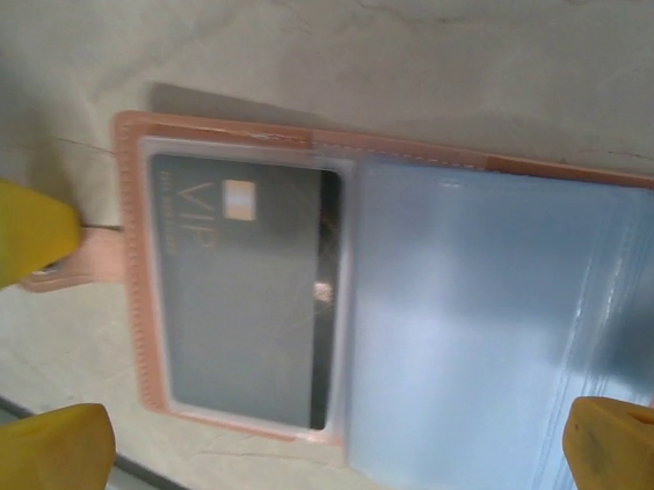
- By what amount is the holder at (232, 132) deeper than pixel (434, 6)?
a. 4.3 cm
b. 1.7 cm
c. 2.7 cm
d. 1.1 cm
- c
- By what amount is the dark credit card at (244, 290) deeper than pixel (547, 233)?
a. 12.2 cm
b. 7.1 cm
c. 2.4 cm
d. 4.1 cm
- d
- By what amount is pixel (413, 483) deeper than pixel (576, 82)?
a. 1.0 cm
b. 8.0 cm
c. 4.0 cm
d. 2.0 cm
- c
- By what amount is pixel (157, 59) deeper than pixel (500, 85)?
a. 11.5 cm
b. 3.1 cm
c. 6.0 cm
- b
- Distance of pixel (418, 126) from the lens?
a. 18.7 cm
b. 11.0 cm
- b
- dist the dark credit card at (244, 290) to pixel (418, 126)?
a. 1.6 cm
b. 6.9 cm
c. 3.4 cm
- b
- what's the real distance the holder at (232, 132) to pixel (547, 233)
a. 8.4 cm
b. 4.1 cm
- a
